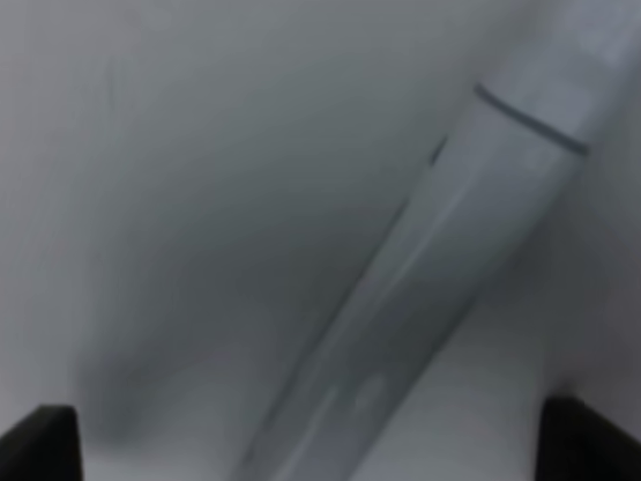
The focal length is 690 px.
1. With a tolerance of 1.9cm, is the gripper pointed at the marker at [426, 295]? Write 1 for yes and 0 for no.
0
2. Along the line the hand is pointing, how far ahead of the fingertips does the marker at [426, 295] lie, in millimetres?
Approx. 9mm.
